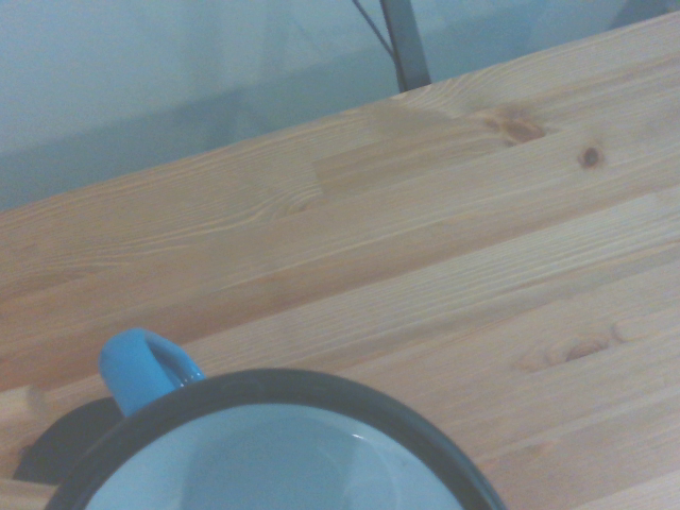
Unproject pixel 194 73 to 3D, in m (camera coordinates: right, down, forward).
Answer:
(-0.200, -0.266, 0.909)

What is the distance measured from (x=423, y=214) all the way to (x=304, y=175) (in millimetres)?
108

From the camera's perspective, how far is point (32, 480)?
0.47 meters

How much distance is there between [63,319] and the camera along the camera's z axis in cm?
51.5

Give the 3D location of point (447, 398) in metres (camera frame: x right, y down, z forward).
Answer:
(0.081, 0.100, 0.471)

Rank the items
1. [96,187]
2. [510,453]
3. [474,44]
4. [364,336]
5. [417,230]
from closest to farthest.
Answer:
[510,453] → [364,336] → [417,230] → [96,187] → [474,44]

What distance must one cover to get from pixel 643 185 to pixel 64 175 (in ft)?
2.72

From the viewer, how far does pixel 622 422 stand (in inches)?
18.04

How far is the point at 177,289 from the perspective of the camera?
0.52 m

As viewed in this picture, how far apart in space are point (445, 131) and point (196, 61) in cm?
46.4

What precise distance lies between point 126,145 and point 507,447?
761 mm

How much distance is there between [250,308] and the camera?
50.8cm

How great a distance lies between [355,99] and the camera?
1050 millimetres

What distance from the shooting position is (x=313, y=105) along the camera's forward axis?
103.5 centimetres

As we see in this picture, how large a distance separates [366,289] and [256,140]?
0.17 m

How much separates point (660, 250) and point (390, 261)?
21.1 cm

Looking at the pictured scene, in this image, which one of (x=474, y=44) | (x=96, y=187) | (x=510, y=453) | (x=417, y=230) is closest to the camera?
(x=510, y=453)

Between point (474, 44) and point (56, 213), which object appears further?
point (474, 44)

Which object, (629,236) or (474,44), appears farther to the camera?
(474,44)

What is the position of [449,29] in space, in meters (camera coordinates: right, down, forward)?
(0.171, -0.355, 0.981)

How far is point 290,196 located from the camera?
1.802 ft

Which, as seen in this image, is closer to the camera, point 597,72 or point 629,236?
point 629,236

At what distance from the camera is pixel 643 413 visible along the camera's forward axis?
46.0cm
